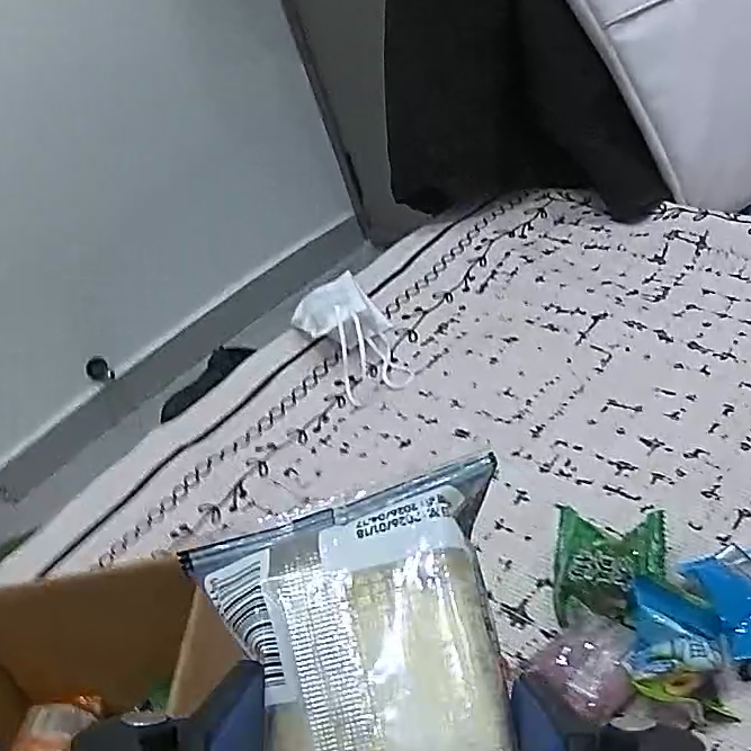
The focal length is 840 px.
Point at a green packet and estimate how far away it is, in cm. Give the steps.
Location: (596, 565)
Edges: (553, 566), (667, 566)
Size in pixels = 667 - 553 = 114 px
Real size ≈ 5.0 cm
Depth = focal length · real size / size in pixels = 840 · 5.0 / 114 = 36.8 cm
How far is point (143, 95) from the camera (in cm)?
137.8
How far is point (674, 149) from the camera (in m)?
0.553
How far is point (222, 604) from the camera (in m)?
0.151
